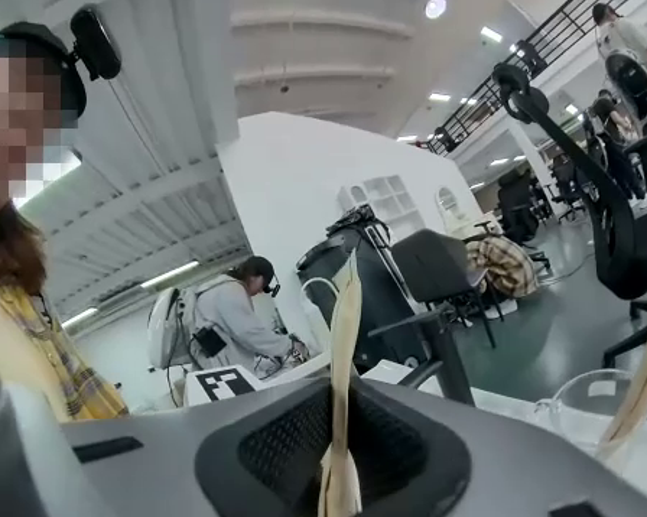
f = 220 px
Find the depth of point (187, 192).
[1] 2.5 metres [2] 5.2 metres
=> 1
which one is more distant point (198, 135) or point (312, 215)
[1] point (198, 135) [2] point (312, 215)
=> 2
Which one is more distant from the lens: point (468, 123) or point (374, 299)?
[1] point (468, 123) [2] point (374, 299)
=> 1
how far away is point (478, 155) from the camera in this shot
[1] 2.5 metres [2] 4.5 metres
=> 2
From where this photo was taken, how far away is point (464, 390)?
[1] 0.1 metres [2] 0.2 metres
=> 2
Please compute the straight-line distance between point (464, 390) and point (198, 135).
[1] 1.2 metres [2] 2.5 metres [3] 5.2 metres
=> 2
